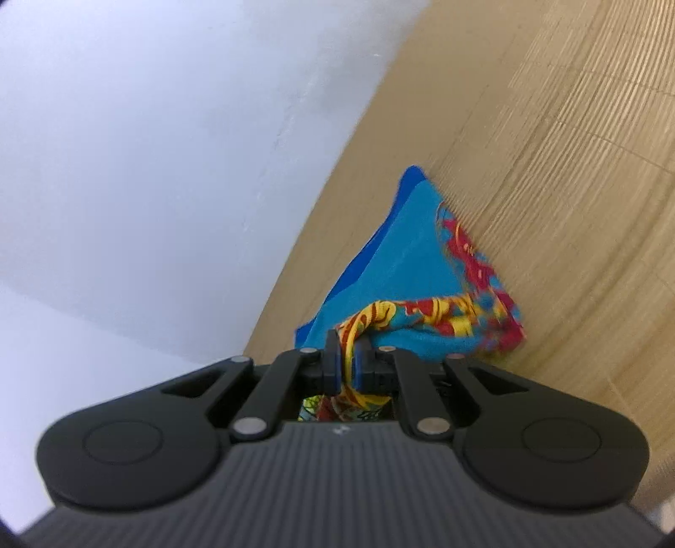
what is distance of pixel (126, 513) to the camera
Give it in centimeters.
3.3 cm
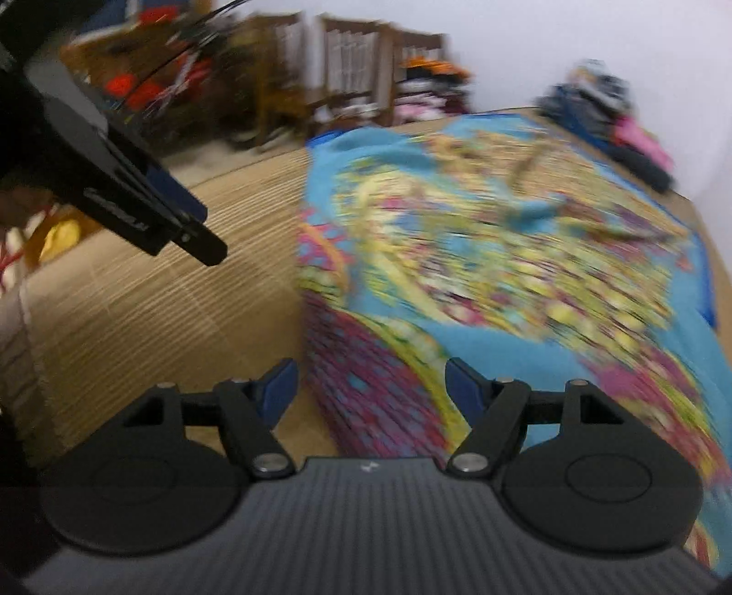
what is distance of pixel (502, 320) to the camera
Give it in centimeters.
26.3 cm
